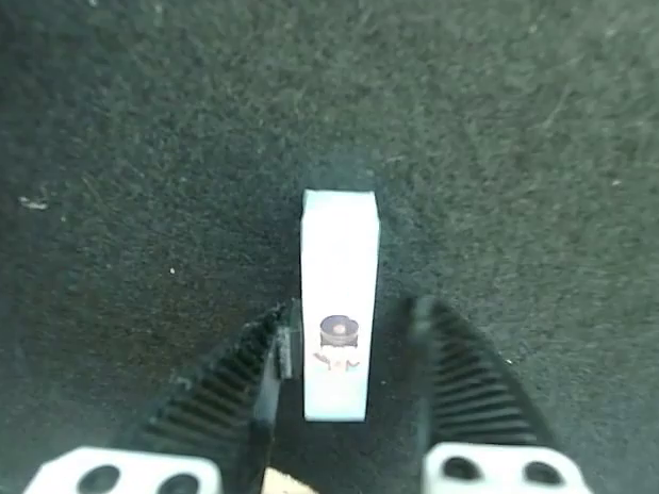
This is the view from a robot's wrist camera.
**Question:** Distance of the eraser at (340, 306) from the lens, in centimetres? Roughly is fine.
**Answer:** Roughly 11 cm.

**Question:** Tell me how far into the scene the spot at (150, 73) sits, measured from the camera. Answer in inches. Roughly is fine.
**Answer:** Roughly 4 in.

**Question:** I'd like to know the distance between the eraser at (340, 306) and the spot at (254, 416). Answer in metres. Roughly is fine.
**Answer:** approx 0.03 m

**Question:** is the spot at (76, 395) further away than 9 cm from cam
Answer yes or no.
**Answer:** yes

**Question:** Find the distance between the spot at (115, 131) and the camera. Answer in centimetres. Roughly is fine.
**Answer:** Somewhere near 11 cm.

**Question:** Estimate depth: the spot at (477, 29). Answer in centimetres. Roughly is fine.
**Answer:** About 10 cm.

